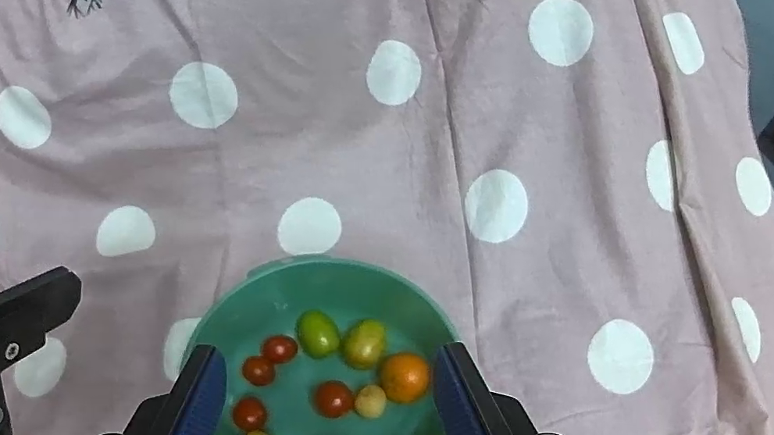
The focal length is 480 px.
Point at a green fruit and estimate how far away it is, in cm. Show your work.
Pixel: (319, 333)
Edge pixels: (309, 311), (327, 356)
Apparent size = √((327 - 309)² + (356 - 311)²) = 48 px
Actual size ≈ 4.2 cm
Distance from the camera = focal length × actual size / apparent size = 480 × 4.2 / 48 = 42.0 cm
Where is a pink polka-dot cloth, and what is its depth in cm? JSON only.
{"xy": [337, 85], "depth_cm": 47.7}
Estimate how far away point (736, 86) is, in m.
0.417
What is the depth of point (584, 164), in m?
0.416
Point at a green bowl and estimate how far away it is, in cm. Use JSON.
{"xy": [227, 319], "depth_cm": 37.5}
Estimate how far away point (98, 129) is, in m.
0.445
